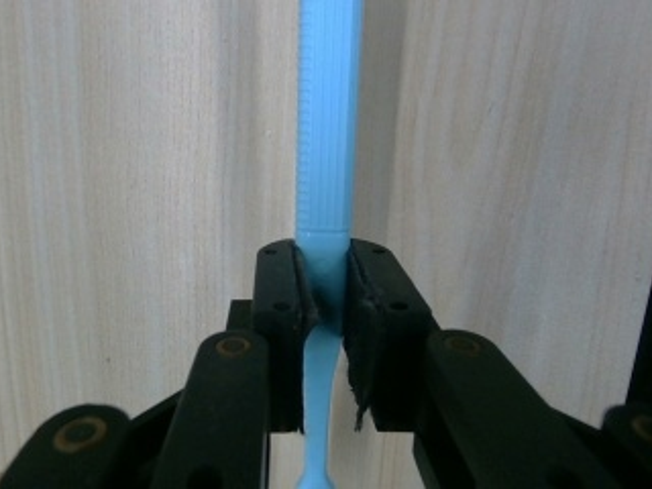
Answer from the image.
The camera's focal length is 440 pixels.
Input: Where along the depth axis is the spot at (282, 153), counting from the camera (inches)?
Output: Roughly 5.6 inches
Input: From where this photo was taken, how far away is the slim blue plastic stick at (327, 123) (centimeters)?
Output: Roughly 8.7 centimeters
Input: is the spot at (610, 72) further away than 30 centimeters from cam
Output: No
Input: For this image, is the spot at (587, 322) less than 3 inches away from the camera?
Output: No
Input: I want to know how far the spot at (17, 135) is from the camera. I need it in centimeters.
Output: Roughly 13.9 centimeters
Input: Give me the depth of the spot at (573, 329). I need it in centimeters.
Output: Roughly 15.8 centimeters
